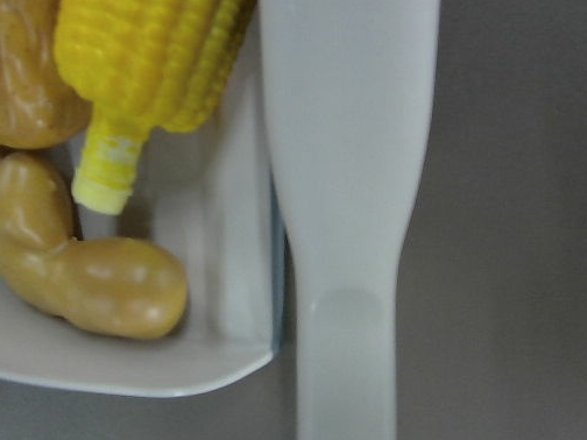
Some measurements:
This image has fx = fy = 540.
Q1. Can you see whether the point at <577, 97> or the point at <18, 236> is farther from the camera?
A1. The more distant is the point at <18, 236>.

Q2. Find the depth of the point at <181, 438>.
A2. Around 8.5 in.

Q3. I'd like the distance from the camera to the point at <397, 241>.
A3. Around 4.4 in.

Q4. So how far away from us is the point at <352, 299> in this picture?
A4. The point at <352, 299> sits about 4.5 in away.

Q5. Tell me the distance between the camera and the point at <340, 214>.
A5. 4.4 in from the camera.

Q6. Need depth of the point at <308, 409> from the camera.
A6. 4.6 in.

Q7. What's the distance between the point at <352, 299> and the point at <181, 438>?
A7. About 5.4 in apart.

